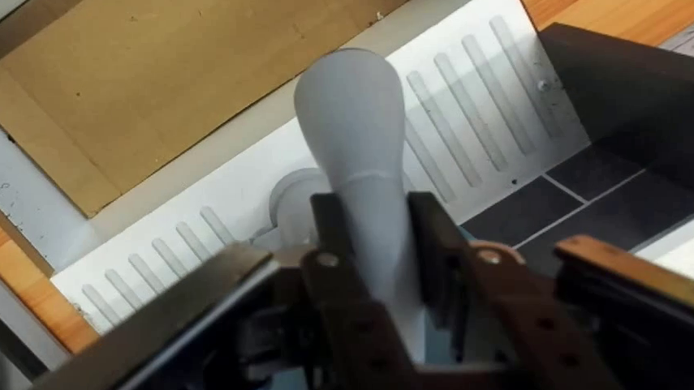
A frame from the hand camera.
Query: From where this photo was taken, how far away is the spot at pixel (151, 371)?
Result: 0.09 metres
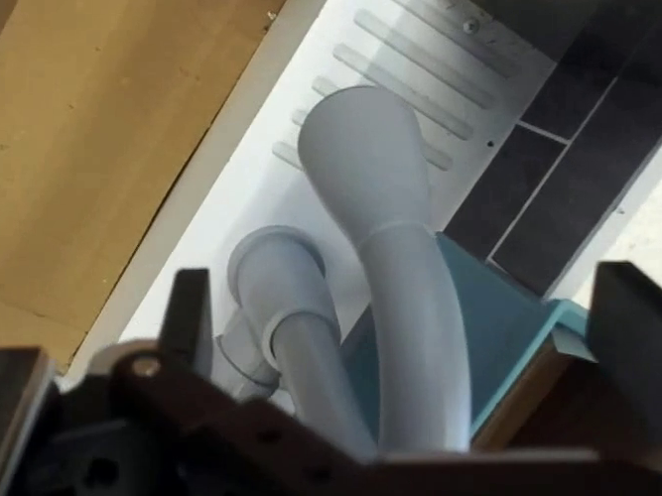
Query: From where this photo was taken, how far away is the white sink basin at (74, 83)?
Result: 0.41 metres
